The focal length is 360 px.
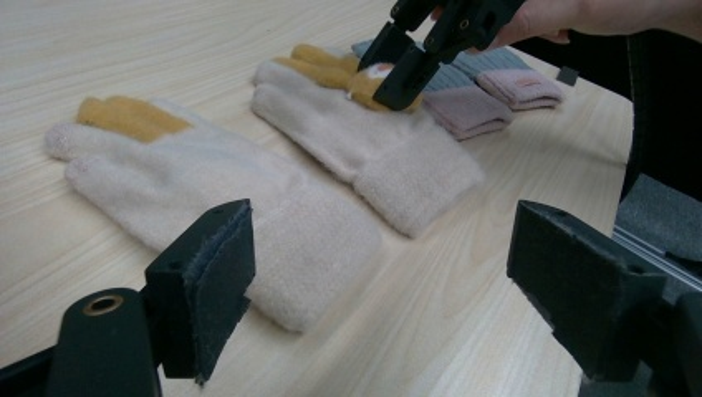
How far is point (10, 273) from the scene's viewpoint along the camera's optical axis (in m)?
0.16

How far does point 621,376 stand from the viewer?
0.229 ft

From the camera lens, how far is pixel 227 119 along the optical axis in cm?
25.6

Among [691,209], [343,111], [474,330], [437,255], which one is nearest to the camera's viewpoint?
[474,330]

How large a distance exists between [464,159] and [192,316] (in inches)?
8.65

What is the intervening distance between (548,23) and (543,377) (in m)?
0.20

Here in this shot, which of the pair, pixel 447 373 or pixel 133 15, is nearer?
pixel 447 373

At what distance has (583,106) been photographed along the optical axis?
378 millimetres

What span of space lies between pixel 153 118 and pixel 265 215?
11.1cm

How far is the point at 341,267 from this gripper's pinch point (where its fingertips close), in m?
0.06

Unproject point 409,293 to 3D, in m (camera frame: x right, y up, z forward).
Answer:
(0.030, -0.049, 0.187)

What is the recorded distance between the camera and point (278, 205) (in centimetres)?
18.6

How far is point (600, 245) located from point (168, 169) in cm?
19.6

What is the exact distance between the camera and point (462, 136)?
0.28 meters

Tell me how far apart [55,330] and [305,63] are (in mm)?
228

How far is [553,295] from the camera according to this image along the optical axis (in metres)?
0.08

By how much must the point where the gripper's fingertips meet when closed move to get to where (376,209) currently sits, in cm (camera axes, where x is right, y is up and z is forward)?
(0.6, 0.1, 10.6)

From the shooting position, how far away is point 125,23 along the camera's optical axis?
1.054 feet

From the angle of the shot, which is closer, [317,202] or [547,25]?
[317,202]

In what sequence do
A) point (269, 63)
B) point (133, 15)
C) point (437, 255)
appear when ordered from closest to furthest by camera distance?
1. point (437, 255)
2. point (269, 63)
3. point (133, 15)

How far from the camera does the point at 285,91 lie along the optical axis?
0.870 feet

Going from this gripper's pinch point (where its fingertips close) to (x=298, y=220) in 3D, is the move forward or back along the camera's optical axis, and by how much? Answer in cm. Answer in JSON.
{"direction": "forward", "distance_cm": 6.8}

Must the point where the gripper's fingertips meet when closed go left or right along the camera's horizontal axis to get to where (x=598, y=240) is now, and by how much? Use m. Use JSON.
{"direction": "right", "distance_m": 0.042}

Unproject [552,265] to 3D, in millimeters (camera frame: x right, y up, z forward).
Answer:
(47, -16, 84)

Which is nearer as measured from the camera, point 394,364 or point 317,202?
point 394,364

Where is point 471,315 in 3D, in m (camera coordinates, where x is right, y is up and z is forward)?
(0.062, -0.060, 0.185)

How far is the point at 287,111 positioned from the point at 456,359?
0.613 ft
